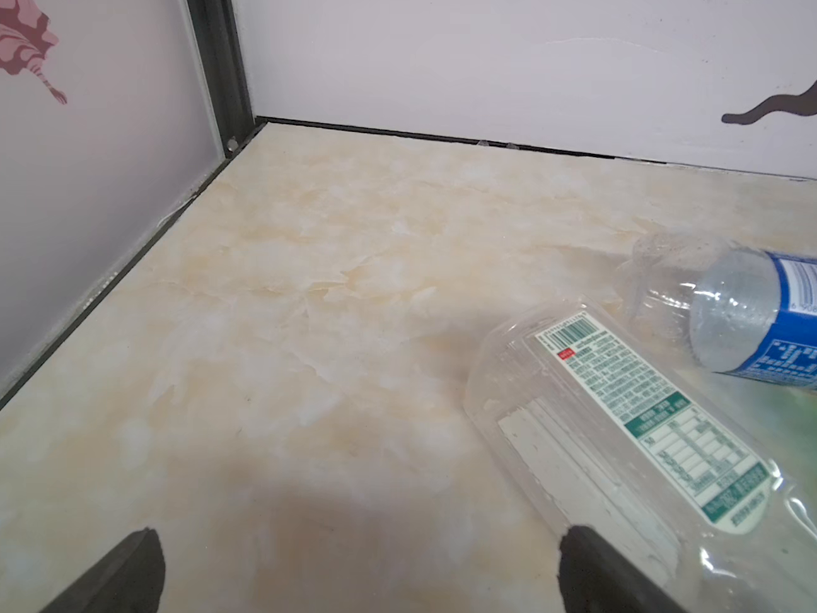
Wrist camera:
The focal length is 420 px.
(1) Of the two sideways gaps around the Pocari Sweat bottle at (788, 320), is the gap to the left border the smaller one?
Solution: no
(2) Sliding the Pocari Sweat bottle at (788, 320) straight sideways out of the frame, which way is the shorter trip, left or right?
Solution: right
